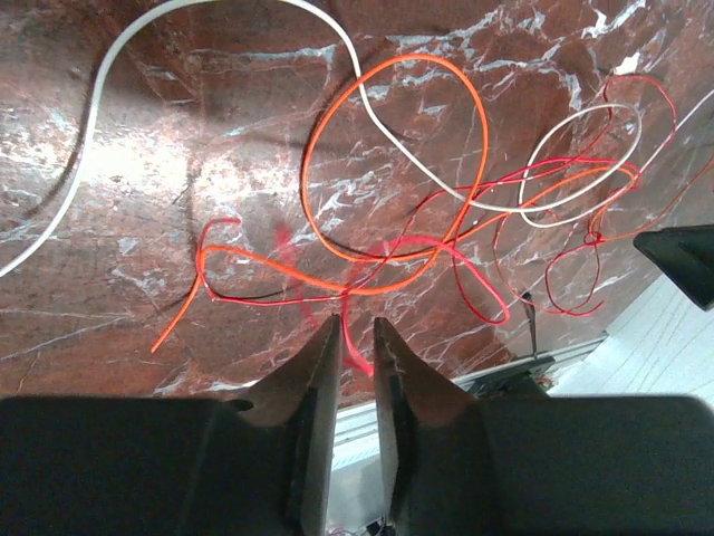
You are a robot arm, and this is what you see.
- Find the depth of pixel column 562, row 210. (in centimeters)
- Close to 33.8 cm.
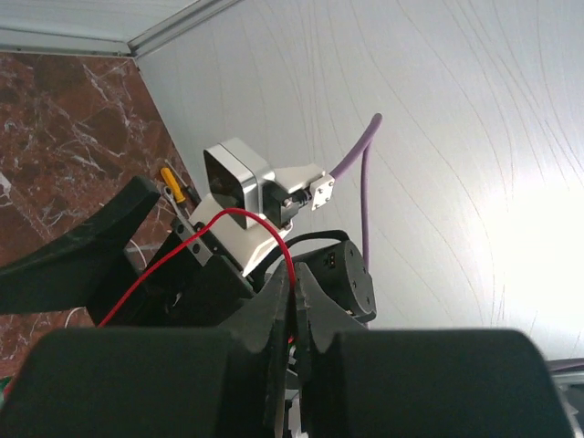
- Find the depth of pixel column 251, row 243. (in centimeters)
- Close to 21.1 cm.
